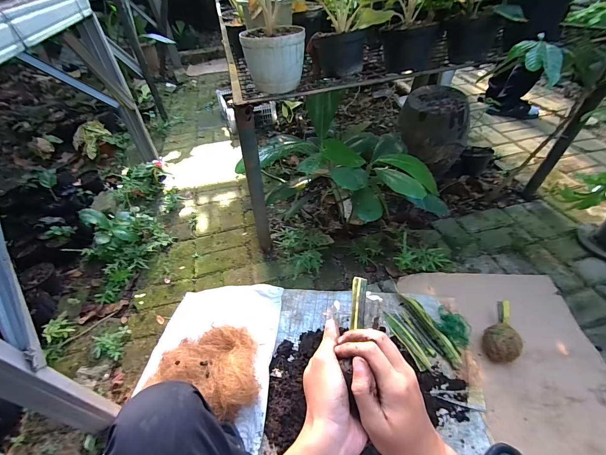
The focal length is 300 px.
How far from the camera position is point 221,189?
4.922 ft

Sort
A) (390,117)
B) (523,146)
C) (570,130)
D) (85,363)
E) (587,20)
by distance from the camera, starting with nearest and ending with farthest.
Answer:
(587,20)
(85,363)
(570,130)
(523,146)
(390,117)

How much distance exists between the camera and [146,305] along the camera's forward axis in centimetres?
101.4

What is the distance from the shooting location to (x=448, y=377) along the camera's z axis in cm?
78.9

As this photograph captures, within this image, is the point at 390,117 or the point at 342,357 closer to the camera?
the point at 342,357

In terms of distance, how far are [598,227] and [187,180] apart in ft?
5.69

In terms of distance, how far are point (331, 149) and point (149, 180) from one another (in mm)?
1063

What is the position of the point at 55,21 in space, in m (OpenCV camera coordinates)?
(-0.690, -0.575, 0.842)

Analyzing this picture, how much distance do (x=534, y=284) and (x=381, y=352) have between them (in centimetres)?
93.9

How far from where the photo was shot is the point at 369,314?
2.956ft

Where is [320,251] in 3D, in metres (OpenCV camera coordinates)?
(0.066, 0.089, 1.136)

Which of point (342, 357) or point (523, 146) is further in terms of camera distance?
point (523, 146)

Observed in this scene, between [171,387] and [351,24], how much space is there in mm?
875

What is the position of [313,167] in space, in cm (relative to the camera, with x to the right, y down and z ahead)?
(3.1, -17.7, 89.7)

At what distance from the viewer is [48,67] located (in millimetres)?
1181

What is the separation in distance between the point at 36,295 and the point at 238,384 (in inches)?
31.85

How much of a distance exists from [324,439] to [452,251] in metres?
0.98

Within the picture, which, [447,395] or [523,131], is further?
[523,131]

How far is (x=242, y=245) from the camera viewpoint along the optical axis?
3.976ft

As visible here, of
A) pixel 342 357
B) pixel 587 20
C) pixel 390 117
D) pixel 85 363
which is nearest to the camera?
pixel 342 357

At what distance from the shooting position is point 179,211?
1.38 m

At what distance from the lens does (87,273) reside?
1160 millimetres

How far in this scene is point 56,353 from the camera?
918 millimetres
